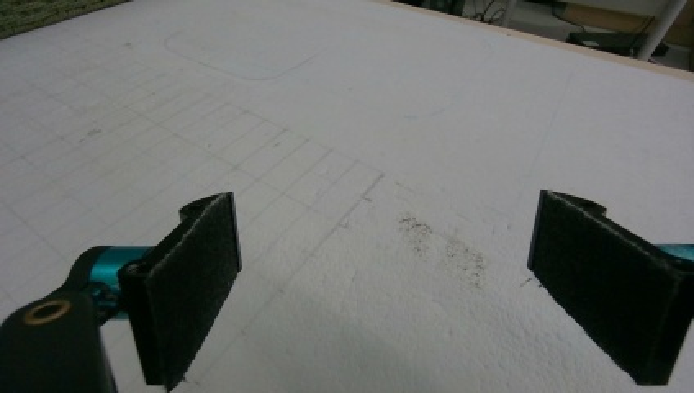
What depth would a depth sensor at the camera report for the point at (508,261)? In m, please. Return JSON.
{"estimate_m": 0.177}
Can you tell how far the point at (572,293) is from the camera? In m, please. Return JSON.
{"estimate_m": 0.084}
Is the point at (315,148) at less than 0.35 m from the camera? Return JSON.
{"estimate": true}
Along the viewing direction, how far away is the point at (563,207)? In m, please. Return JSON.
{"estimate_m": 0.086}
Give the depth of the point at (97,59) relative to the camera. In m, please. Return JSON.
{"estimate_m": 0.317}
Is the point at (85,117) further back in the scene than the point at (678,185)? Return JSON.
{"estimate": true}
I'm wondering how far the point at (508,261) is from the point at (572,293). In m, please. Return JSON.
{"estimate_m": 0.097}
